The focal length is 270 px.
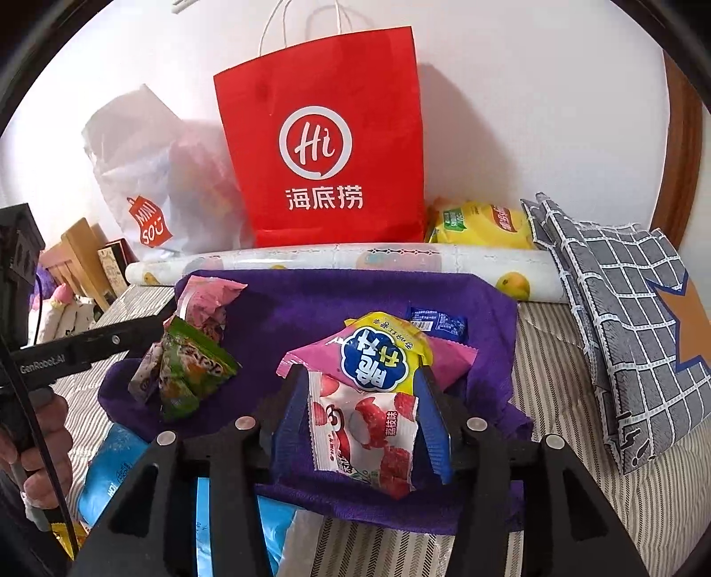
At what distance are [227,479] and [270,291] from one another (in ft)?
0.816

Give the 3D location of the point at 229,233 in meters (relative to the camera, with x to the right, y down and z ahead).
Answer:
(-0.191, -0.098, 0.353)

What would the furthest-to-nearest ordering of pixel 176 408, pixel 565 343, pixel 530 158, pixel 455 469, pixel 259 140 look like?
pixel 530 158
pixel 259 140
pixel 565 343
pixel 176 408
pixel 455 469

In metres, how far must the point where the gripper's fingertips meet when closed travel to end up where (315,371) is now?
0.038

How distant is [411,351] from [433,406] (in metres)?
0.064

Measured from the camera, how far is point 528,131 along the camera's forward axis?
0.874 ft

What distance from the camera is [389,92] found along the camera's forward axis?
0.642 ft

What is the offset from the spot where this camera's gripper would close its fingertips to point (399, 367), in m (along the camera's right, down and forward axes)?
(0.020, 0.000, 0.017)

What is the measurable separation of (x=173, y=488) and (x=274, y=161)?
31.1cm

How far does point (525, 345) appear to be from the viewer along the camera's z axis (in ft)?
0.710

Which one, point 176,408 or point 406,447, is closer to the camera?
point 406,447

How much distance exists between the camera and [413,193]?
26.3cm

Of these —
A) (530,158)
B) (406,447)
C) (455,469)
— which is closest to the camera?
(455,469)

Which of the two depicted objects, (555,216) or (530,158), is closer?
(555,216)

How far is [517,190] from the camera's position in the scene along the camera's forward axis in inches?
12.96

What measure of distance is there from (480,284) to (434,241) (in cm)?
8.9

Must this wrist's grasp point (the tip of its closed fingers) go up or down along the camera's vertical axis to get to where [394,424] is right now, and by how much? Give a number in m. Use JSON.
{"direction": "down", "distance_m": 0.022}

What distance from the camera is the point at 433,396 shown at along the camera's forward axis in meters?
0.091

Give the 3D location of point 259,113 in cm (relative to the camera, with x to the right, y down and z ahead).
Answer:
(-11.1, -20.5, 23.2)

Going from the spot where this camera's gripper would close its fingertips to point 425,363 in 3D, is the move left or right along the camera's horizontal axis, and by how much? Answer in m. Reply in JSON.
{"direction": "right", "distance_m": 0.035}

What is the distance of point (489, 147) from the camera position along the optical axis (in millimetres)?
300

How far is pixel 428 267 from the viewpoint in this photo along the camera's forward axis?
25.5cm

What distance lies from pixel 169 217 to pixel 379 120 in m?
0.297

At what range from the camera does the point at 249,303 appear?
0.932 feet

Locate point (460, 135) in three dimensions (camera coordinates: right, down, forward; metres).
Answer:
(0.133, -0.223, 0.300)

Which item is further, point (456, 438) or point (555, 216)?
point (555, 216)

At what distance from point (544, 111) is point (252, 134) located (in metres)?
0.378
